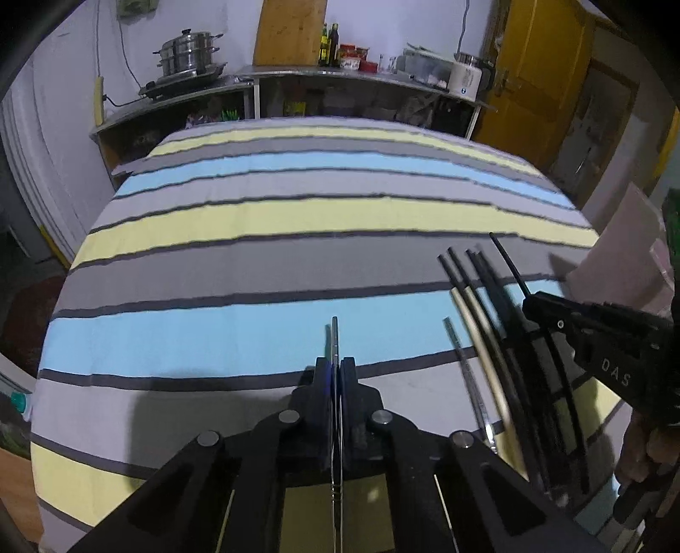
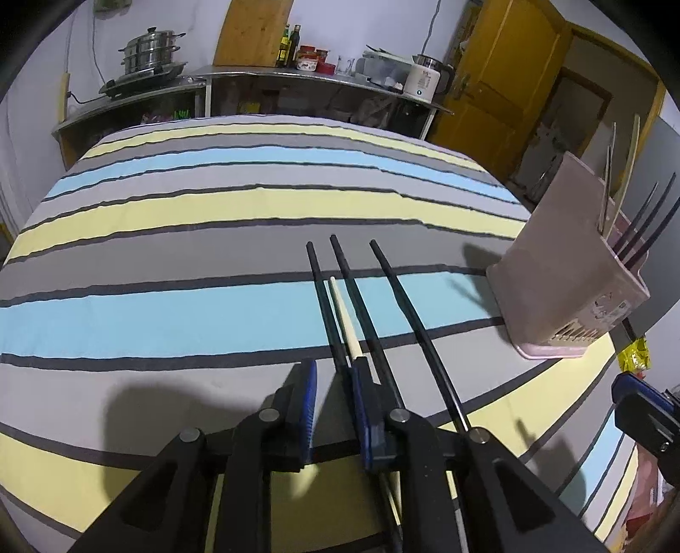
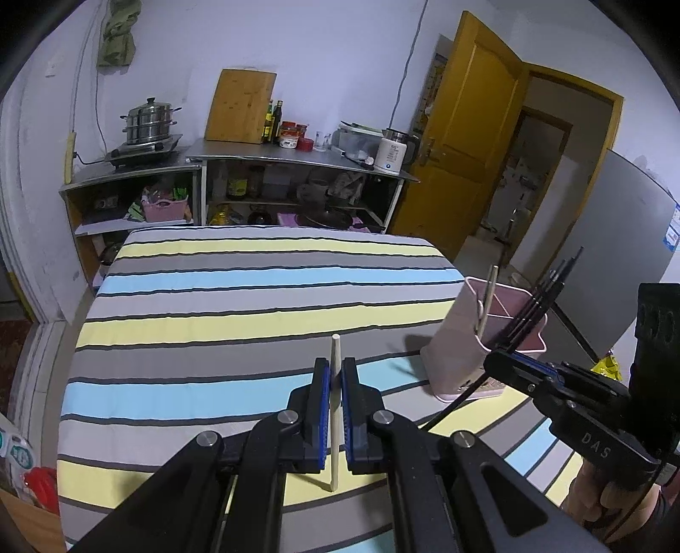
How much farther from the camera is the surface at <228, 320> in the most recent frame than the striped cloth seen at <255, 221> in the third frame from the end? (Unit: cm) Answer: 14.3 cm
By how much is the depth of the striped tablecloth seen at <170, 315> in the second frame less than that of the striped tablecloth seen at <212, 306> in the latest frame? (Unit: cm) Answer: 21.9 cm
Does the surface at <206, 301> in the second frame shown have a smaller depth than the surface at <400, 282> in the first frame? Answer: yep
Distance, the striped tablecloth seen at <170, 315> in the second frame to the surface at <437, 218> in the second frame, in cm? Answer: 24.5 cm
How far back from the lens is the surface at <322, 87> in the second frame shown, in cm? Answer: 103.0 cm
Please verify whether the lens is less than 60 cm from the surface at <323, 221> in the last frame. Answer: nope
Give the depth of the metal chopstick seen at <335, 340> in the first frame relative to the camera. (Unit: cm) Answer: 13.6 cm
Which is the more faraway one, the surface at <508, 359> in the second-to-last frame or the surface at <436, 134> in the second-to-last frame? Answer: the surface at <436, 134> in the second-to-last frame
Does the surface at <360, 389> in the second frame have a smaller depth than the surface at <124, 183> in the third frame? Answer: yep
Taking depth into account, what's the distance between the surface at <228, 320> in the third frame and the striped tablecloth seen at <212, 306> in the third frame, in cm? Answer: 3.7 cm
